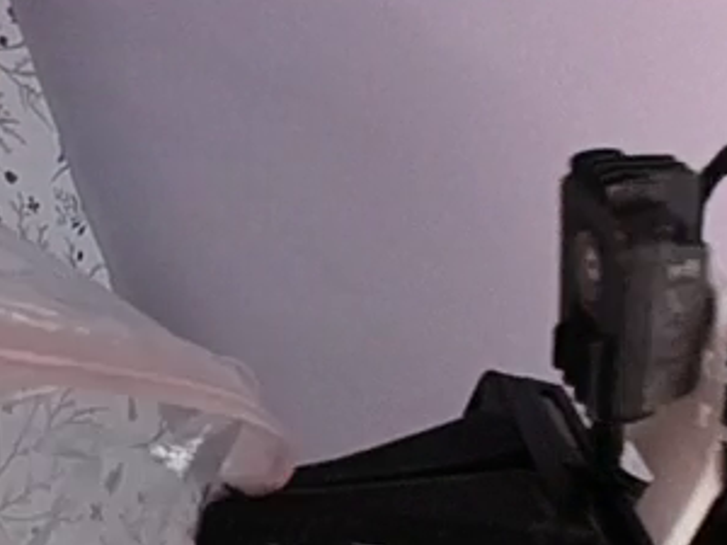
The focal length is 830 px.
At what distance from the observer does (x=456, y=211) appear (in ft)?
1.97

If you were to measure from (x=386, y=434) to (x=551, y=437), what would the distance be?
0.46m

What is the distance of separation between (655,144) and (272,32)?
11.29 inches

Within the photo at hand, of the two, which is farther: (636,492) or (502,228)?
(502,228)

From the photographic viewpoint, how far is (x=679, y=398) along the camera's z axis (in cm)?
16.8

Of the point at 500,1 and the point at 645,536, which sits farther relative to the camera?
the point at 500,1

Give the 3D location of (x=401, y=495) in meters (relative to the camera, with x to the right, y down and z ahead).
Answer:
(0.009, 0.051, 0.184)

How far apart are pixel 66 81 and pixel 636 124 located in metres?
0.44

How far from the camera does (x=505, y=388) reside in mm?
227

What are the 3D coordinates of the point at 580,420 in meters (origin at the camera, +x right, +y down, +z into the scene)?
(0.062, 0.041, 0.225)

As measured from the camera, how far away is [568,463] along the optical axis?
0.652ft

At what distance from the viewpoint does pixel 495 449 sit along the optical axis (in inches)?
7.86

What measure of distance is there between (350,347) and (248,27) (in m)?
0.26

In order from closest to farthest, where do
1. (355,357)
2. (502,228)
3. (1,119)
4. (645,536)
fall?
(645,536), (1,119), (502,228), (355,357)

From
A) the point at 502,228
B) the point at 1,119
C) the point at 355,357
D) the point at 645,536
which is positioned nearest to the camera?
the point at 645,536

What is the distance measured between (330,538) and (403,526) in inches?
0.67

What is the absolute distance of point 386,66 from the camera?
0.58 metres

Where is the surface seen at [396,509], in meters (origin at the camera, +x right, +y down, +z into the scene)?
(0.008, 0.053, 0.180)

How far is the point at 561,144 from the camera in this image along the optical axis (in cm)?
56.8

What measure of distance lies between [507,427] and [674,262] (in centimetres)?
7.2

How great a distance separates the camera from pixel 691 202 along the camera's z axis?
155 mm

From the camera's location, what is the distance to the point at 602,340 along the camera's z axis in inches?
6.60

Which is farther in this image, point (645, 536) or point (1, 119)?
point (1, 119)
